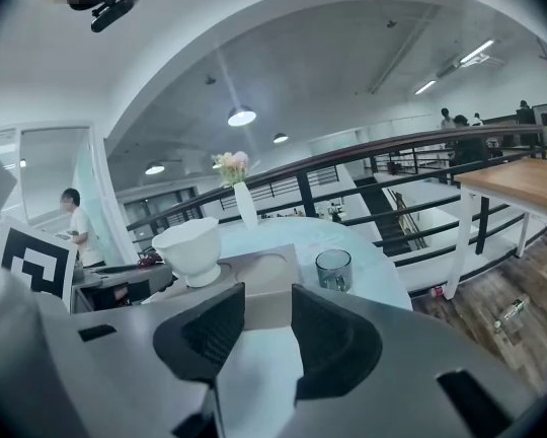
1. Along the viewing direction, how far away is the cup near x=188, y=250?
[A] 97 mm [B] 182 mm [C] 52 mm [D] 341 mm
B
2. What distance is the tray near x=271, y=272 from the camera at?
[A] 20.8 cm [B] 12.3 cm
A
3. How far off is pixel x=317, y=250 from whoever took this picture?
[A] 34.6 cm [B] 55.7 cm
A
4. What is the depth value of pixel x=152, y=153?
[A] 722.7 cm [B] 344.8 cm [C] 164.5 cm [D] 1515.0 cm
B
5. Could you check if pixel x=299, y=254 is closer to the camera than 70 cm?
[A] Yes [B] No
A
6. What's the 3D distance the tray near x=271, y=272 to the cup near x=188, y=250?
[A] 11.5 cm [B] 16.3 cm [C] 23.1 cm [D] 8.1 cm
A
